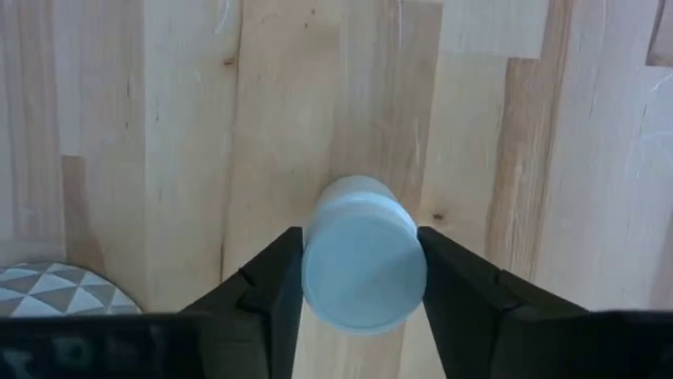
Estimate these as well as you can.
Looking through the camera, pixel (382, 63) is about fifteen centimetres away.
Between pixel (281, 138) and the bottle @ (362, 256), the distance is nine centimetres.
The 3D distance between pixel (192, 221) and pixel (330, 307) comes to ten centimetres.
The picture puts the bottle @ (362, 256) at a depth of nine centimetres.
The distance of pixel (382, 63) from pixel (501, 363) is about thirteen centimetres.
